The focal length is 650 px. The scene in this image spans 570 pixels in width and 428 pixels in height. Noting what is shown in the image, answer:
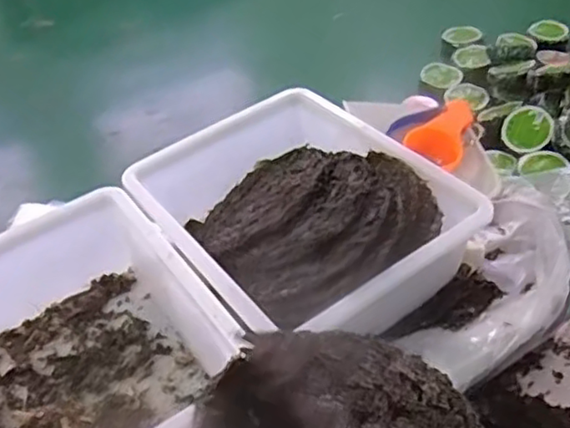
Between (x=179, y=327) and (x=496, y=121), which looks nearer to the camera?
(x=179, y=327)

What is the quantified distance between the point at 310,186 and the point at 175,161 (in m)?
0.205

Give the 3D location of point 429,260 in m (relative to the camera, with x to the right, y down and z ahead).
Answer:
(0.146, 0.047, 0.651)

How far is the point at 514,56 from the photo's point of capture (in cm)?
255.4

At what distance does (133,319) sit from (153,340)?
0.045 metres

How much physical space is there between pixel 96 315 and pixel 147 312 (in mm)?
60

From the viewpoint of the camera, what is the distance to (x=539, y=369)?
86.0 centimetres

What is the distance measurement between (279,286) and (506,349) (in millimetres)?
271

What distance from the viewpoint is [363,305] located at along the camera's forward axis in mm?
615

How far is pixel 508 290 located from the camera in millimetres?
731

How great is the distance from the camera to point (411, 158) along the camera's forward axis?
761 mm

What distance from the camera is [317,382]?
0.386 metres

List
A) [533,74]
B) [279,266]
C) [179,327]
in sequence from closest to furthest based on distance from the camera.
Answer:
[279,266], [179,327], [533,74]

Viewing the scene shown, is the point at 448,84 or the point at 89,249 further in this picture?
the point at 448,84

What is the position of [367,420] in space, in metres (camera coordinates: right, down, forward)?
(0.049, 0.122, 0.382)

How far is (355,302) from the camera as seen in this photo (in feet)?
2.005

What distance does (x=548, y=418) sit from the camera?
2.600 feet

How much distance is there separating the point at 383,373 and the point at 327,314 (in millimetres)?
201

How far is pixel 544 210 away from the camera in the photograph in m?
0.783

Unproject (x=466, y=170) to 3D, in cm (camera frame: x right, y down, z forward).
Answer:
(24.9, -6.0, 87.9)

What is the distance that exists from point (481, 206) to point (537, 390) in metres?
0.303

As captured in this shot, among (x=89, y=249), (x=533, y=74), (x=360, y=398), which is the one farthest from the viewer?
(x=533, y=74)
